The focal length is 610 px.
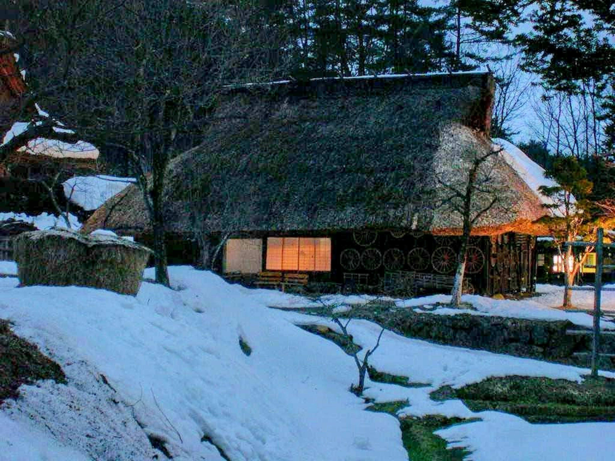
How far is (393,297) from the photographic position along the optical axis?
57.7ft

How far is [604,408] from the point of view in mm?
7875

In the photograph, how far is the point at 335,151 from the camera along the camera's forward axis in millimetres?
20156

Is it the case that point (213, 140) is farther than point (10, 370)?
Yes

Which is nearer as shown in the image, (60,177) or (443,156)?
(443,156)

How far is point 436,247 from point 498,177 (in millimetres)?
2962

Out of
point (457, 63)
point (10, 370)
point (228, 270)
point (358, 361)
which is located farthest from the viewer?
point (457, 63)

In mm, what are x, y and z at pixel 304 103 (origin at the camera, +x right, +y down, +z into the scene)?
(-114, -4895, 23375)

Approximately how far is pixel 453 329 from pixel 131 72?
821 centimetres

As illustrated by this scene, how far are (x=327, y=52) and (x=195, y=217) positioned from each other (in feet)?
46.4

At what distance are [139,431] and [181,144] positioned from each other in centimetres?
2398

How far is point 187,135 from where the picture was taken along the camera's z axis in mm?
23922

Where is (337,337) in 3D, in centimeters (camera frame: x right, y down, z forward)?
(53, 188, 1062)

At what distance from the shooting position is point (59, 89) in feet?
20.5

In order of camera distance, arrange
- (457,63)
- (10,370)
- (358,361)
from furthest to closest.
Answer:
(457,63) > (358,361) > (10,370)

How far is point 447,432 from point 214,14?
33.9ft

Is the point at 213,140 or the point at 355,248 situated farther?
the point at 213,140

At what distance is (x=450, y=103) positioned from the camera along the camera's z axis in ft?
68.6

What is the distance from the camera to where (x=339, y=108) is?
73.6 ft

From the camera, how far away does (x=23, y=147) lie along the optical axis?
1919 cm

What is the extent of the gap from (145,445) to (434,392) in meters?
5.92

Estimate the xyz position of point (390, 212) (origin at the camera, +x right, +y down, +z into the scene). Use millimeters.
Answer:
(2325, -497, 17047)

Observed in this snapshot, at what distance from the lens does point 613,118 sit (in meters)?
16.3
